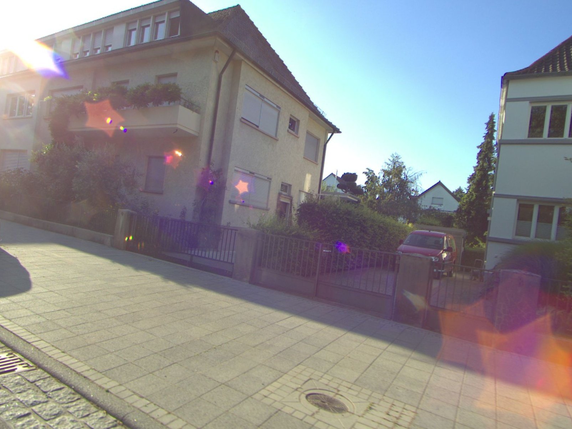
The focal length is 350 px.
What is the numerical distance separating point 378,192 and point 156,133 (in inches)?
1384

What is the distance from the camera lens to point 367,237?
12.4m

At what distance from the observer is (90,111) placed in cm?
1340

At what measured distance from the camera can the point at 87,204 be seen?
457 inches

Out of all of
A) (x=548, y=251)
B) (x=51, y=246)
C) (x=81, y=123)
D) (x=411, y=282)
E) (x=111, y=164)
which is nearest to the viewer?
(x=411, y=282)

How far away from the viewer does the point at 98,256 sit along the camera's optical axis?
8.22 m

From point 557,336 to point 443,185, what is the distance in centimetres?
6179

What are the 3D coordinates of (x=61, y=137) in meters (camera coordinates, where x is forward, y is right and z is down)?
(14.98, -9.67, -3.19)

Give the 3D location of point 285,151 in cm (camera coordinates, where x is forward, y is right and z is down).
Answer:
(1670, -5, -286)

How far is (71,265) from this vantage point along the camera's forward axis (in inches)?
270

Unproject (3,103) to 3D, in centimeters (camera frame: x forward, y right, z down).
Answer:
(2010, -1635, -615)

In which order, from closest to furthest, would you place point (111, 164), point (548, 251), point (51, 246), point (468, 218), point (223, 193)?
point (548, 251)
point (51, 246)
point (111, 164)
point (223, 193)
point (468, 218)

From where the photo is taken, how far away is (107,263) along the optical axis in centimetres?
754

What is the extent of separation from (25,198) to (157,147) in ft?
18.1

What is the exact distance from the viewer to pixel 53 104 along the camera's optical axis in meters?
15.1

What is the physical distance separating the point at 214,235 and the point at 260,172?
3.49 m

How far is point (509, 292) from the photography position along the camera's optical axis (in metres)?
5.18

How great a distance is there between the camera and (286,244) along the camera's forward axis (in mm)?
8025

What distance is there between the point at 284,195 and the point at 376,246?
516 centimetres

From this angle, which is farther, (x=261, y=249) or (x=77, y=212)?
(x=77, y=212)

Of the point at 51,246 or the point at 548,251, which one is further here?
the point at 51,246

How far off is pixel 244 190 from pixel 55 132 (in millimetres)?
8578

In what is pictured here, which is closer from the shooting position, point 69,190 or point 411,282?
point 411,282
